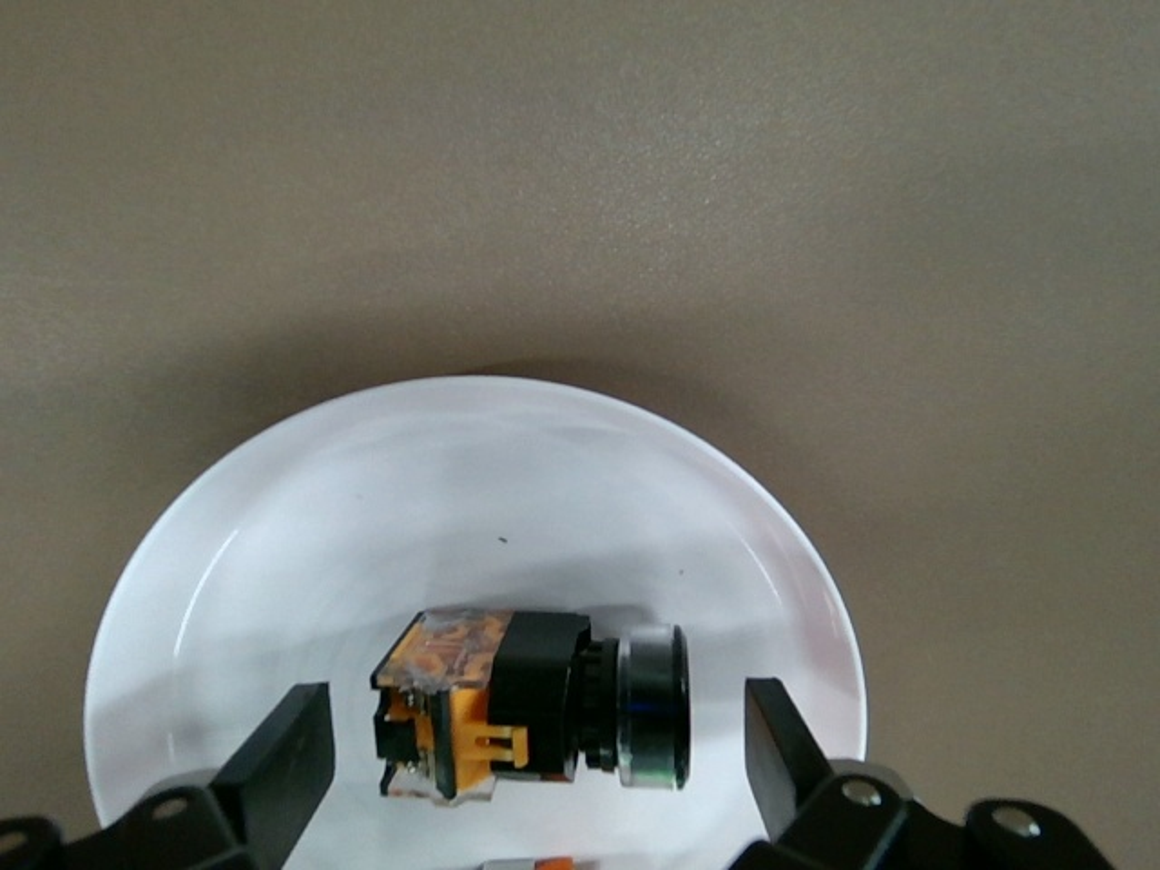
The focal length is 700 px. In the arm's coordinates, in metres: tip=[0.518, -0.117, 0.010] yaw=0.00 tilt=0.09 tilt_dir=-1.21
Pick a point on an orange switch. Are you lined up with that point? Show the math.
Orange switch: at (535, 702)
Where the gripper would land: (537, 693)
Error right in the picture ~ 0.000 m
Error up in the picture ~ 0.008 m
Picture right, in the arm's axes = (cos(yaw), sin(yaw)) = (cos(0.00), sin(0.00)) = (1.000, 0.000)
Picture up, in the arm's axes = (-sin(yaw), cos(yaw)) = (0.000, 1.000)
Move = error right * picture right + error up * picture up = 0.000 * (1.000, 0.000) + 0.008 * (0.000, 1.000) = (0.000, 0.008) m
Goal = tip + move = (0.518, -0.117) + (0.000, 0.008) = (0.518, -0.109) m
Length of the move = sqrt(0.000**2 + 0.008**2) = 0.008 m
Lined up (within 0.02 m)? 0.008 < 0.02, so yes
